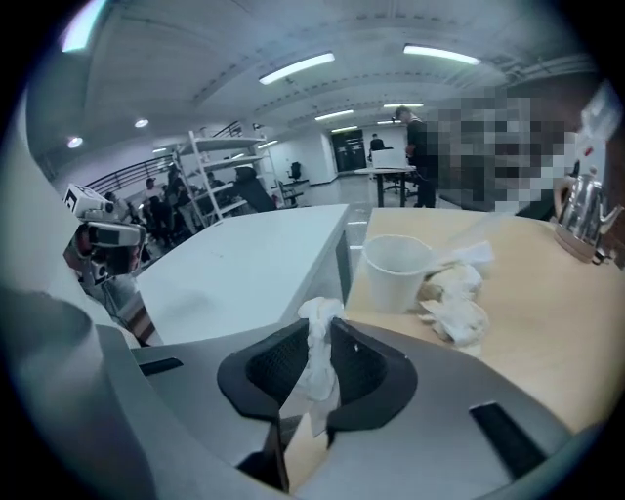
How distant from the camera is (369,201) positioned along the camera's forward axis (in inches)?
131.77

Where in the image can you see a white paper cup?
(395, 271)

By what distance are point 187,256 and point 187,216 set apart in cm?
371.4

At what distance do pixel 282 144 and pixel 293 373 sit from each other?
24.954 feet

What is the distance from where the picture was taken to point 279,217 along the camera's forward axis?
60.9 centimetres

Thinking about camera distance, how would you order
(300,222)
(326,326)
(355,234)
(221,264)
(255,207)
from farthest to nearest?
(355,234) → (255,207) → (300,222) → (221,264) → (326,326)

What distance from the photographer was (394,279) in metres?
0.13

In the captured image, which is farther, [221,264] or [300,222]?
[300,222]

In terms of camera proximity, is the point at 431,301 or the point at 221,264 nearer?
the point at 431,301

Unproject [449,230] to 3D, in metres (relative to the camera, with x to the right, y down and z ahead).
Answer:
(0.318, -0.044, 0.292)

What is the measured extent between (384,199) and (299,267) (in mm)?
3618

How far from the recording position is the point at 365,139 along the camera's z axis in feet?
17.63

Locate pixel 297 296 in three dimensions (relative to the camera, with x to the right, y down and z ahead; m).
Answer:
(-0.036, 0.075, 0.226)

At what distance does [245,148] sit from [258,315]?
13.933ft

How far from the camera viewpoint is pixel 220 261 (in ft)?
1.18

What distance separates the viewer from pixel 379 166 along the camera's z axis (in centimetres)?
183.8

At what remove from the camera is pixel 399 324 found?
14.9 cm

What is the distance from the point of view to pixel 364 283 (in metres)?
0.22
